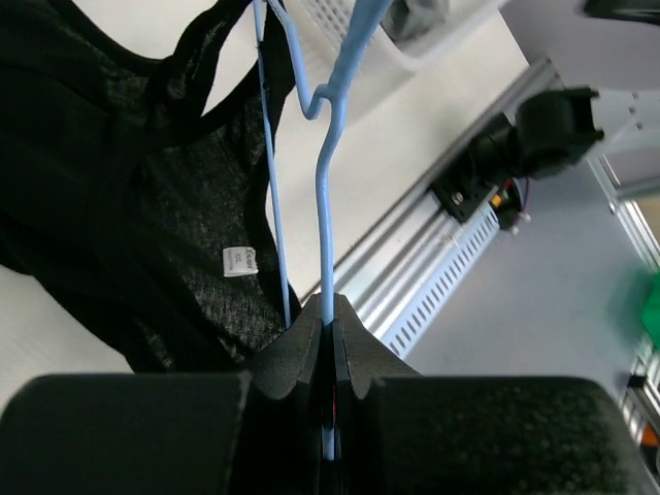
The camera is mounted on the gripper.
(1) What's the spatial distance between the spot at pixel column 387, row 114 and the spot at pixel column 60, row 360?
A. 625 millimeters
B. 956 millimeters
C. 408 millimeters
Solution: C
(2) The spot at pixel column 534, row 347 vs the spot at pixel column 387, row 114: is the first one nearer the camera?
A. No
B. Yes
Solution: A
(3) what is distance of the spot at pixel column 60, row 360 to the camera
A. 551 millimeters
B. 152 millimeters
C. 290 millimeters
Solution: C
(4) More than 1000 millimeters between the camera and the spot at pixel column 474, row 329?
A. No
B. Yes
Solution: A
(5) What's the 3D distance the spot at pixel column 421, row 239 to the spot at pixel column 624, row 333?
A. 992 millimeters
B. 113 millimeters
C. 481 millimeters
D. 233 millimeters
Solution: C
